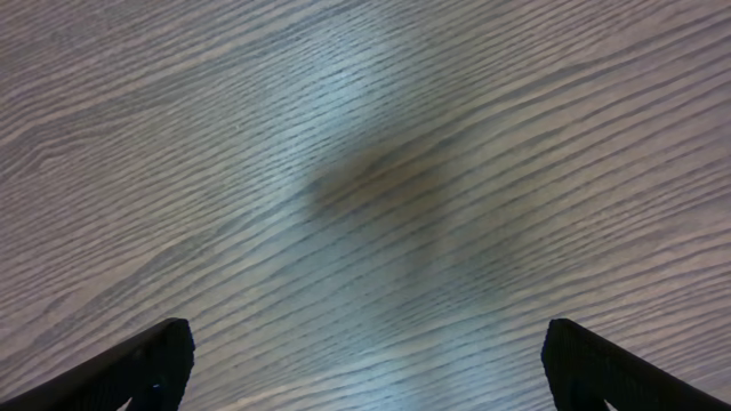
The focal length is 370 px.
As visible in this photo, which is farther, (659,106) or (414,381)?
(414,381)

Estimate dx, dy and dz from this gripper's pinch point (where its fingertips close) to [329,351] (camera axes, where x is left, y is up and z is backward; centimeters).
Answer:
(2.2, -6.5, -15.6)

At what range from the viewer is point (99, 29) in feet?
0.694

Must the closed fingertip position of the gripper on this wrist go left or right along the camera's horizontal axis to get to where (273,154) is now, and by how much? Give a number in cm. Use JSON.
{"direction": "left", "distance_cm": 5.3}

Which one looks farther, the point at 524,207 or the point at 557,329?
the point at 524,207

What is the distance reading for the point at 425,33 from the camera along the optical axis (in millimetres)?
208

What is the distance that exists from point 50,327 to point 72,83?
16.5cm

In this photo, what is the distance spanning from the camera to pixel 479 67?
0.693ft

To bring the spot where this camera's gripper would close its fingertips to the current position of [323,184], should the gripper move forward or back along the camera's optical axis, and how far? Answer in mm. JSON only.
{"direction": "forward", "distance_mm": 133}

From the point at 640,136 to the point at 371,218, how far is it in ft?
0.547

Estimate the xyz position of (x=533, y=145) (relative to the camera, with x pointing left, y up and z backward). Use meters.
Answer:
(-0.102, 0.035, -0.220)

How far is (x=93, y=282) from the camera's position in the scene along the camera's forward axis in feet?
0.801

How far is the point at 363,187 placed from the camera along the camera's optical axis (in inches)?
8.94

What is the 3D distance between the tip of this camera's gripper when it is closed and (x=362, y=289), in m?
0.148

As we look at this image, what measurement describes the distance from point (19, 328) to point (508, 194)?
338 mm

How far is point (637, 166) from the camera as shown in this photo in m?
0.221

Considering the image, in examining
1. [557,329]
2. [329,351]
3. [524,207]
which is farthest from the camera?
[329,351]

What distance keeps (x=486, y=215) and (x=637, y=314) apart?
12.4cm

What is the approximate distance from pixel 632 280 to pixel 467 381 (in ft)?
0.414

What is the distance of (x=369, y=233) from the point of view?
0.233 metres

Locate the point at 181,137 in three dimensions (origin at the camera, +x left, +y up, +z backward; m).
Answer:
(0.110, 0.040, -0.223)

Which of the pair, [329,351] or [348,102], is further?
[329,351]

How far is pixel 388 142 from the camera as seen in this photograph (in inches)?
8.70

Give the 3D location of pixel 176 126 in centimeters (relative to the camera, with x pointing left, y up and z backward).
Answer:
(11.2, 4.7, -22.2)

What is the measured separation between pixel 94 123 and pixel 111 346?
0.495 feet

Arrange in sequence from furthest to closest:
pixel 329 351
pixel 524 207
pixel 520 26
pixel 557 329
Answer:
1. pixel 329 351
2. pixel 524 207
3. pixel 520 26
4. pixel 557 329

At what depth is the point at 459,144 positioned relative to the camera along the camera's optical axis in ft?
0.723
